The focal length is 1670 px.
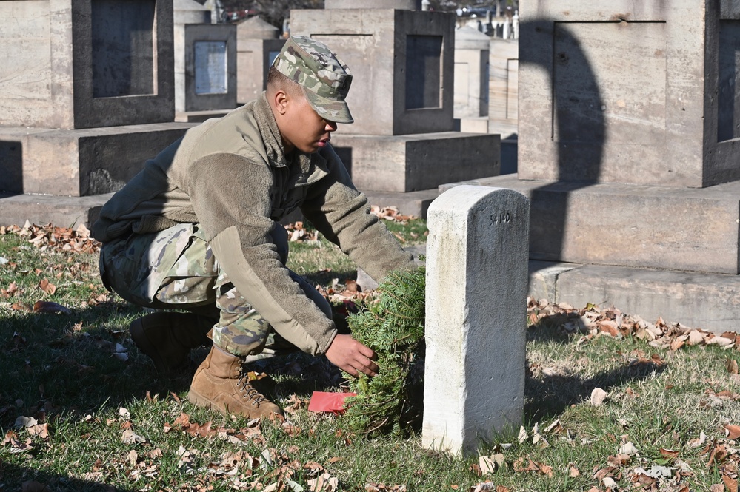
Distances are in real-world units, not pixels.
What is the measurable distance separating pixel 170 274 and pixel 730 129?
499 cm

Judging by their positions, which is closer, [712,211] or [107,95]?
[712,211]

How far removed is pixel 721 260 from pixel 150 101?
651 cm

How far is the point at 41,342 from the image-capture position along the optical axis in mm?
7530

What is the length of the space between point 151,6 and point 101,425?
853cm

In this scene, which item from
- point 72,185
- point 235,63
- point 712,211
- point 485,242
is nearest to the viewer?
point 485,242

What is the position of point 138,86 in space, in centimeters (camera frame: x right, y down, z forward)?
(-193, -133, 1392)

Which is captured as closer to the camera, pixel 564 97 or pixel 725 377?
pixel 725 377

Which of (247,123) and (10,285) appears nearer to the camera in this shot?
(247,123)

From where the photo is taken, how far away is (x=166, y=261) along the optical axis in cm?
626

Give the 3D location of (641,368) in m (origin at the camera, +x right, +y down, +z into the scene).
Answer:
(1.20, 0.54, 7.38)

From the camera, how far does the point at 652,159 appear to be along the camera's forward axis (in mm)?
9683

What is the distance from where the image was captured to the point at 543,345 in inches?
313

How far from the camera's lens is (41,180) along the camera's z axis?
40.7ft

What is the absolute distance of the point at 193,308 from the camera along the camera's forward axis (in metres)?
6.57

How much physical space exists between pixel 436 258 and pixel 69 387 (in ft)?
6.42

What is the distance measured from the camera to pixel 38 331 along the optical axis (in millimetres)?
7762

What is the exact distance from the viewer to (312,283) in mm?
9863

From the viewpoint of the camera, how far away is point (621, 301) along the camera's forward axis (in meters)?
8.83

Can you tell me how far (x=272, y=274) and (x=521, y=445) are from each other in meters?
1.04

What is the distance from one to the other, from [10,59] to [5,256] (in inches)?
132

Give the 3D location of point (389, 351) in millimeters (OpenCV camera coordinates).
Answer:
(63, 346, 5494)

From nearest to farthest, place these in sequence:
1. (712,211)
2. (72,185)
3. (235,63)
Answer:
(712,211) → (72,185) → (235,63)
